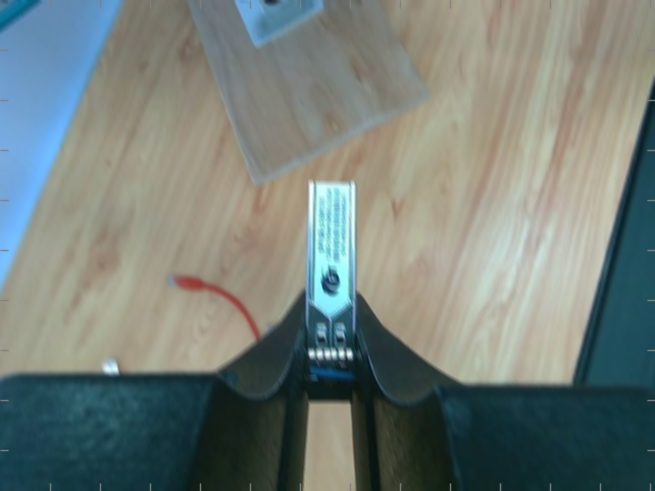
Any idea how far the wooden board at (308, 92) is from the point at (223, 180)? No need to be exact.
15 centimetres

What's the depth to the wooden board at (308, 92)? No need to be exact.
47 centimetres

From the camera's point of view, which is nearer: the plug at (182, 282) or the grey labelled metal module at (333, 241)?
The grey labelled metal module

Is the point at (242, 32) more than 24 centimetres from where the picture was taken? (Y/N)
Y

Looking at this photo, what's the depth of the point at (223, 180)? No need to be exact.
49 centimetres

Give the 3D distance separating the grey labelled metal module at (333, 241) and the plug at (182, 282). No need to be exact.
41 centimetres

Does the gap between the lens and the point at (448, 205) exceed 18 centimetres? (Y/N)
Y

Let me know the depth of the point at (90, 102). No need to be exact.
58 centimetres

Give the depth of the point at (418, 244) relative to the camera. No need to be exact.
42 centimetres

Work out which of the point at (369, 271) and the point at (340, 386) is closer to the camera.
The point at (340, 386)

